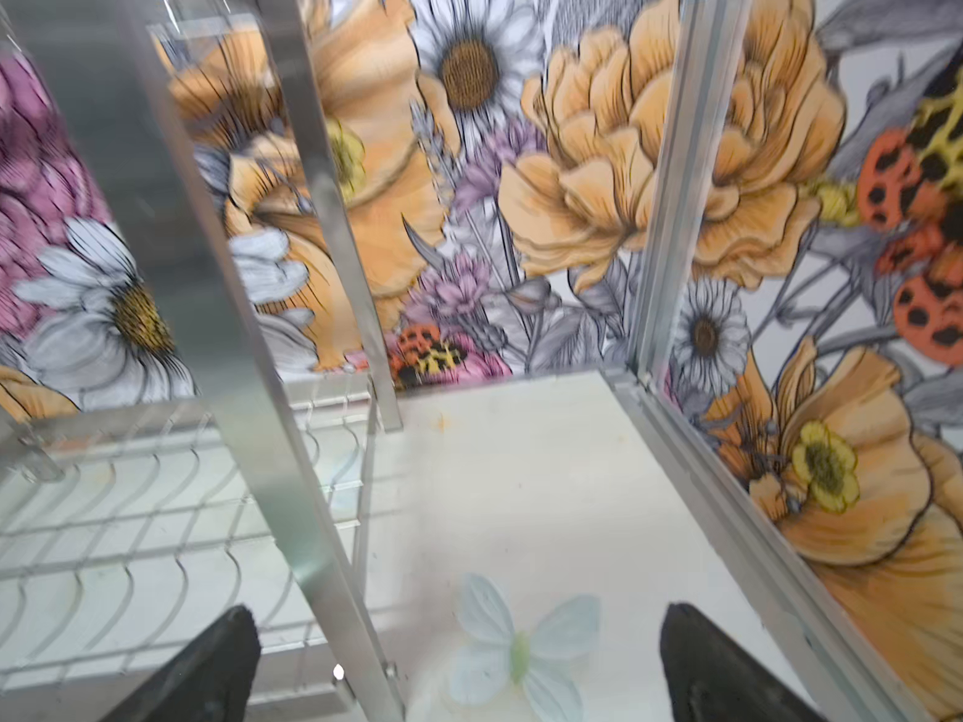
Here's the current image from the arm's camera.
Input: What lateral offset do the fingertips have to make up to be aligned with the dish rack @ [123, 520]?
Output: The lateral move that lines the hand up with the dish rack @ [123, 520] is 28.2 centimetres to the left.
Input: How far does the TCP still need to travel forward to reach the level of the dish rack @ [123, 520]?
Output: Along the tool axis, the dish rack @ [123, 520] sits beyond the tool tip by 21.0 centimetres.
